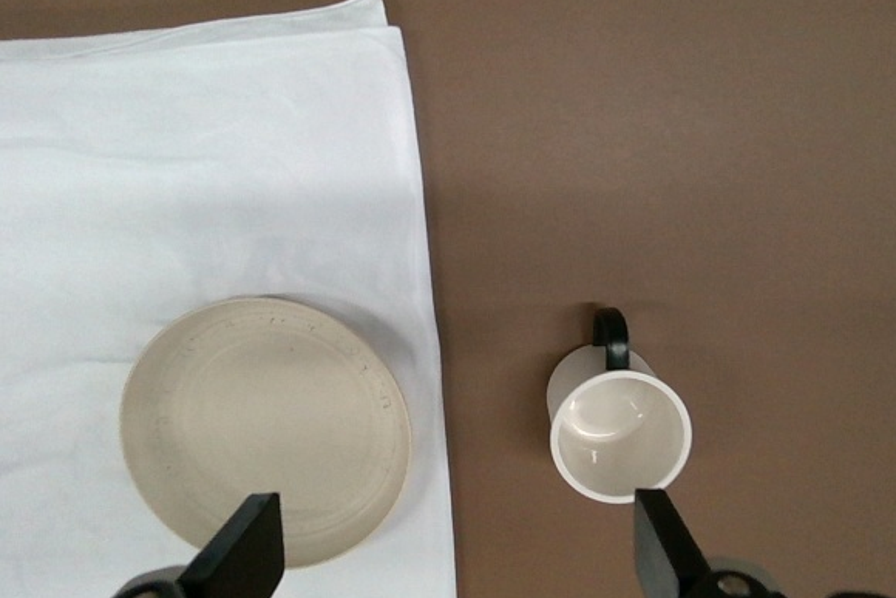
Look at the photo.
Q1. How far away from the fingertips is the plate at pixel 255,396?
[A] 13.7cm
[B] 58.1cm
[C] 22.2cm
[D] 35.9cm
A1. D

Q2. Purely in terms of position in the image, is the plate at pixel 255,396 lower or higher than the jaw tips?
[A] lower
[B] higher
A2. B

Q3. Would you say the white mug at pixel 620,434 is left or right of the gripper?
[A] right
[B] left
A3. A

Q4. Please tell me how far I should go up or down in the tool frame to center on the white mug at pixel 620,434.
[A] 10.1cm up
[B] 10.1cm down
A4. B

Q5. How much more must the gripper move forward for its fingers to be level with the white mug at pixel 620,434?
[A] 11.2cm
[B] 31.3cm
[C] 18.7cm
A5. B

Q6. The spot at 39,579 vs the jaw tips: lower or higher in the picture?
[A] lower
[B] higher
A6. A

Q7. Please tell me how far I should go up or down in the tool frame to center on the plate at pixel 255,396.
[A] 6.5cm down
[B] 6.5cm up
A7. A

